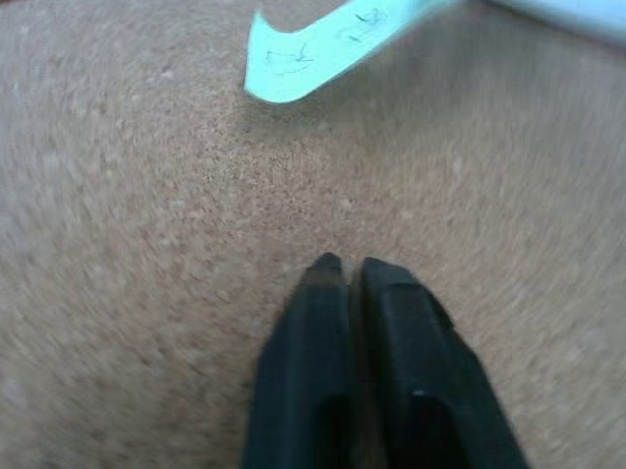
**The spot at pixel x=385, y=165 is how far from the camera? (Unit: cm) Answer in a sentence.**
In this image, the depth of the spot at pixel x=385, y=165 is roughly 13.6 cm.

**How much more remote from the camera is the spot at pixel x=94, y=28 than the spot at pixel x=215, y=293? (Unit: cm) Answer in a sentence.**
Depth-wise, the spot at pixel x=94, y=28 exceeds the spot at pixel x=215, y=293 by 6.1 cm.

**Quick one: depth of the spot at pixel x=470, y=366? (Unit: cm) Answer in a sentence.**
The spot at pixel x=470, y=366 appears at a camera distance of 6.7 cm.

**Which object, the spot at pixel x=328, y=199 or the spot at pixel x=360, y=49, has more distance to the camera? Answer in a sentence.**
Of the spot at pixel x=328, y=199 and the spot at pixel x=360, y=49, the more distant from the viewpoint is the spot at pixel x=360, y=49.

